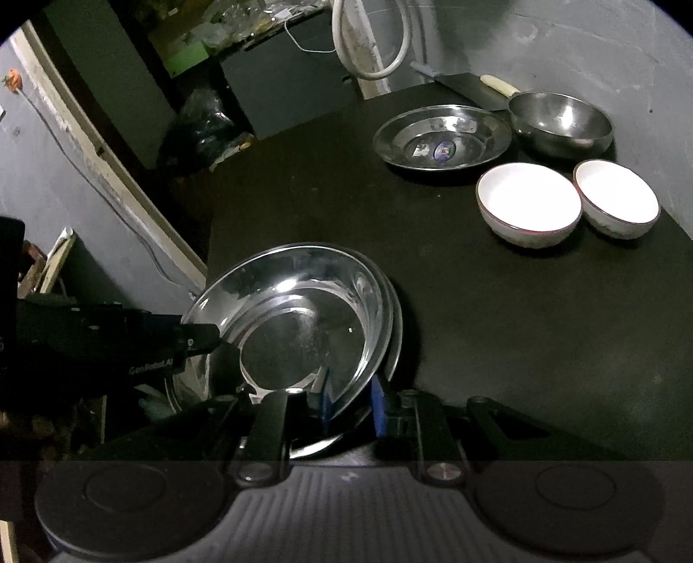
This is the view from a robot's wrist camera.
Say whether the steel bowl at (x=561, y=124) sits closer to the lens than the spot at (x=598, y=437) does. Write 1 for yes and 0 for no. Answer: 0
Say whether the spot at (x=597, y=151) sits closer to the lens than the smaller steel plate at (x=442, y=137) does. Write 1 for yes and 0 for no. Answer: 1
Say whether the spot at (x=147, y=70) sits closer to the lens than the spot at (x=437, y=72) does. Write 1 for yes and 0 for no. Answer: 0
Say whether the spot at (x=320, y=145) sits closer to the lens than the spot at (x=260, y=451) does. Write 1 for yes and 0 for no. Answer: 0
